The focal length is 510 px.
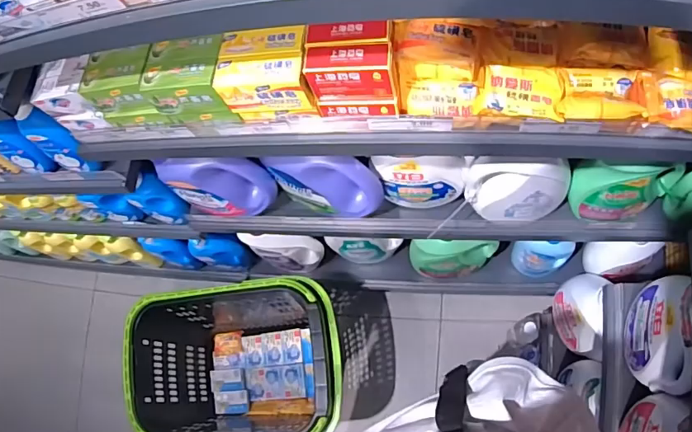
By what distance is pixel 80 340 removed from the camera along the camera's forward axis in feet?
5.162

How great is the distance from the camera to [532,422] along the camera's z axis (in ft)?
1.493

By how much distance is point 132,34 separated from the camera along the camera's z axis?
1.866 feet

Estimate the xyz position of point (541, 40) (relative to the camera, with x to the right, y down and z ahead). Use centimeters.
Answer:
(23.0, -20.4, 53.9)

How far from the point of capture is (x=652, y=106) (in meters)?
0.499

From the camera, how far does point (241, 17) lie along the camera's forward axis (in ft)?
1.727

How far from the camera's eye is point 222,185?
919 mm

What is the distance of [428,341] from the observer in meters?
1.404

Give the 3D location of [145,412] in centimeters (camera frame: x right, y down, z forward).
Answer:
(-47.8, 47.7, 109.2)

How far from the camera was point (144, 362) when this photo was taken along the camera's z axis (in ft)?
3.767

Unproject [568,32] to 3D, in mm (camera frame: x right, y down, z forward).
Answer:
(260, -211, 523)

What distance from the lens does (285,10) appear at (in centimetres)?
49.7
